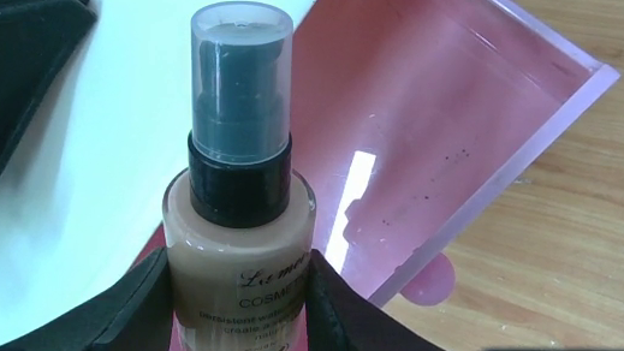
lateral move to align with the beige bottle:
Right: 0.2 centimetres.
